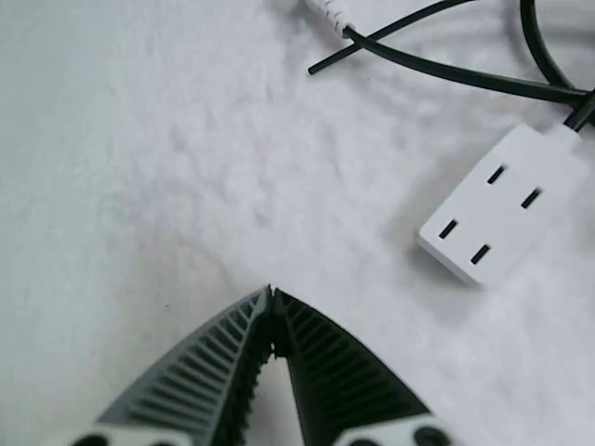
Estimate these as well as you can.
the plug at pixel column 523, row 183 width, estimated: 3 cm.
